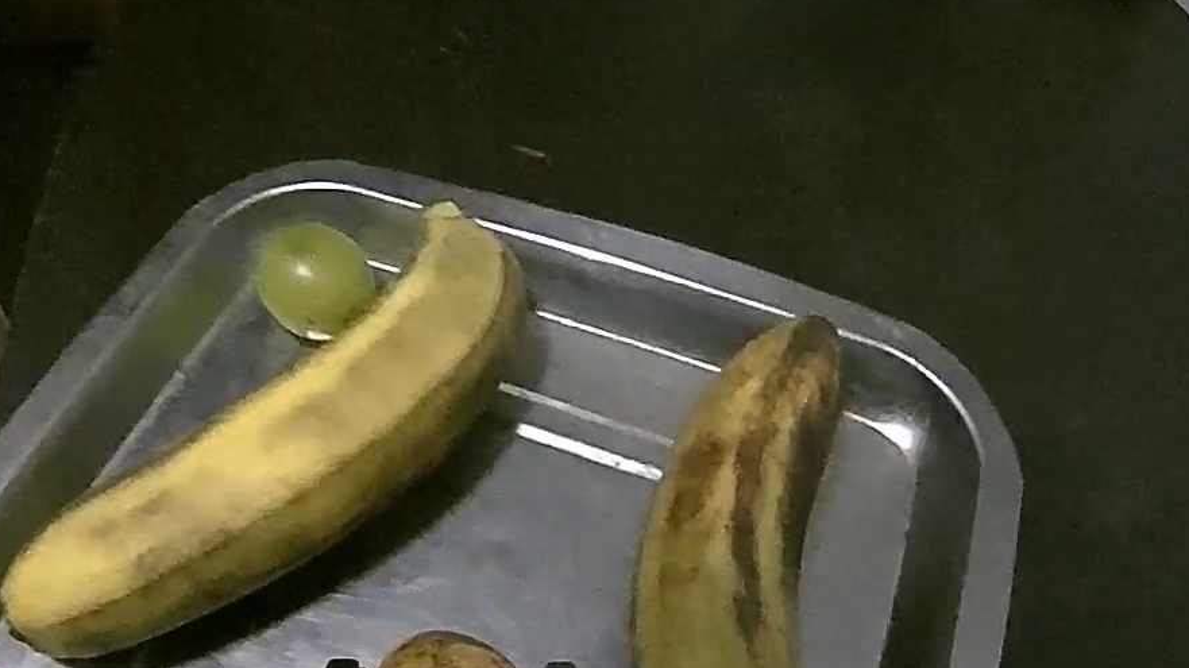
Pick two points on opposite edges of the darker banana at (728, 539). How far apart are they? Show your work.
Physical size: about 3.0 cm
Opposite edges: (641, 534), (803, 545)
Apparent size = sqrt((803 - 641)^2 + (545 - 534)^2) = 162 px
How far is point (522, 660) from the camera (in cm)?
19.2
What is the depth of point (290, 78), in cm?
30.4
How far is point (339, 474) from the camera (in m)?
0.182
